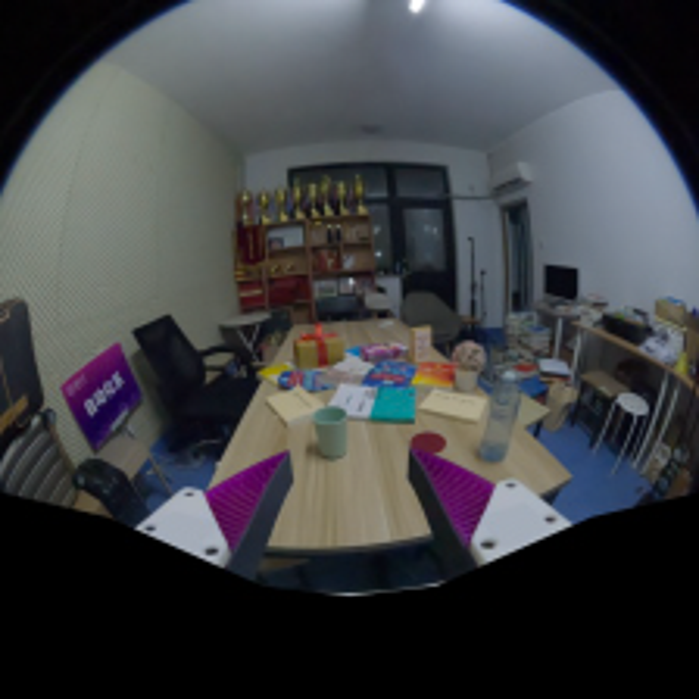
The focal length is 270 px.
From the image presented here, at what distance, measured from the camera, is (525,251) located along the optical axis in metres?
3.289

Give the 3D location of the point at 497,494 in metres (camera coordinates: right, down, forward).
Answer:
(0.058, 0.059, 0.085)

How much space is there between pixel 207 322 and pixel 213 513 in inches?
117.44

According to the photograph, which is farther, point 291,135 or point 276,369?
point 291,135

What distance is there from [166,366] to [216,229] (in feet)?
6.729

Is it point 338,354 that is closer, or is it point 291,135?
point 338,354

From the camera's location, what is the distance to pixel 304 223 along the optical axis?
336.5cm

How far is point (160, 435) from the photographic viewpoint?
1658mm

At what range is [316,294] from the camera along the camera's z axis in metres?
3.688

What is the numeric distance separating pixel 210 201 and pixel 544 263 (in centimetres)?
402.5

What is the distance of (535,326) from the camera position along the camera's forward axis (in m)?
2.312

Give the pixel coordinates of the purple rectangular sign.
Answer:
(104, 397)

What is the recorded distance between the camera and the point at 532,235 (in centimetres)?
273.0

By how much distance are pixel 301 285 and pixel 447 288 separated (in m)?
2.223

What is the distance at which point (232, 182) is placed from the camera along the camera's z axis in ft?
9.648

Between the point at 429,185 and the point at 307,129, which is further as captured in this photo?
the point at 429,185

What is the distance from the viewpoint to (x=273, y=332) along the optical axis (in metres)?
3.138

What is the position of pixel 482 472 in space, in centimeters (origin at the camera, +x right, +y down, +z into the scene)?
(28.9, 27.6, 50.7)

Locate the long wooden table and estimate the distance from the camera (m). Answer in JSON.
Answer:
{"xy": [351, 475], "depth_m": 0.554}
